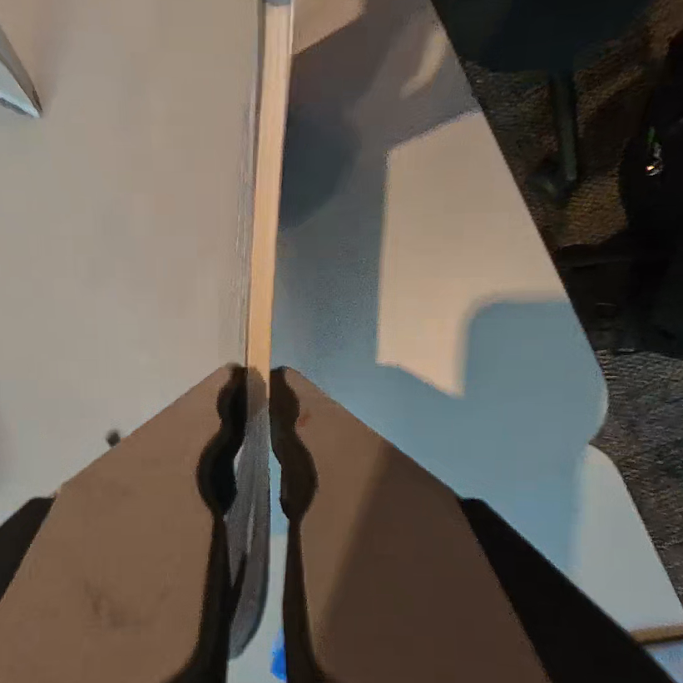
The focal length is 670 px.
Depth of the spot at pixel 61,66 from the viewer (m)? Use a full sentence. The distance between the lens and the spot at pixel 61,66 is 0.296 m.
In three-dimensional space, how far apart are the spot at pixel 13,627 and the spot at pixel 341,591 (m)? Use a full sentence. The distance separating the spot at pixel 13,627 and the spot at pixel 341,591 is roughly 0.038 m.
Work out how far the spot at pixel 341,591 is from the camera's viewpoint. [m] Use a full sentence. The z-distance from the camera to the spot at pixel 341,591 is 0.078 m.
